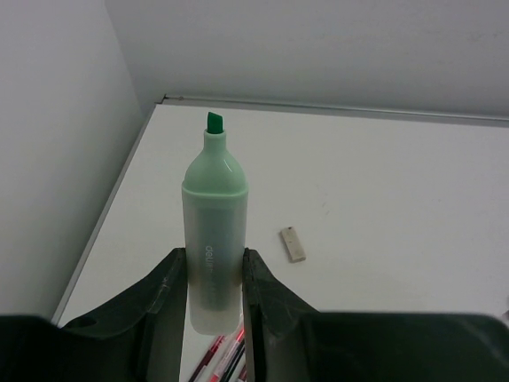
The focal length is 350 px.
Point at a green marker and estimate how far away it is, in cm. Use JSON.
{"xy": [214, 186], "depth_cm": 11.8}
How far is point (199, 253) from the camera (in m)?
0.134
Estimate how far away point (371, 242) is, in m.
0.501
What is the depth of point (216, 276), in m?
0.139
